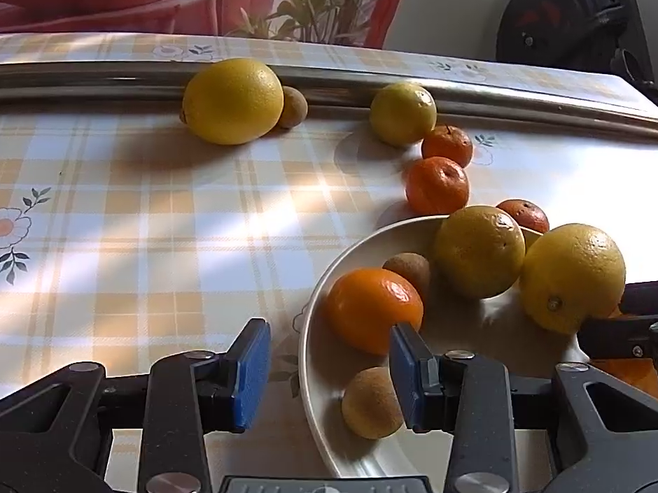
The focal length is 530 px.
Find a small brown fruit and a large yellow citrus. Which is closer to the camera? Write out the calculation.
Small brown fruit: pixel (369, 405), depth ≈ 17.7 cm
Large yellow citrus: pixel (233, 102), depth ≈ 29.9 cm
Comparison: 17.7 < 29.9
Closer: small brown fruit
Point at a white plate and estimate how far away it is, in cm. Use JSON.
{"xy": [494, 326], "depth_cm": 24.0}
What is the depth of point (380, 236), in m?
0.247
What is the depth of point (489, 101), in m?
0.416
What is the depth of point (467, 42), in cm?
156.1
